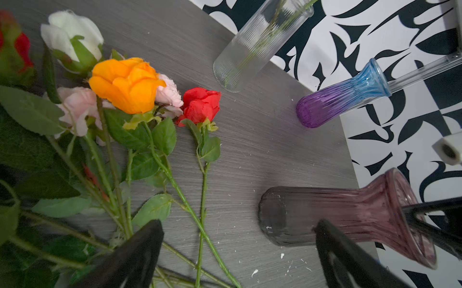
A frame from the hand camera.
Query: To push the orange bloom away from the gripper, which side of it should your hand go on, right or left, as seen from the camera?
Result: right
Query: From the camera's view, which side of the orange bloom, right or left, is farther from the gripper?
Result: left
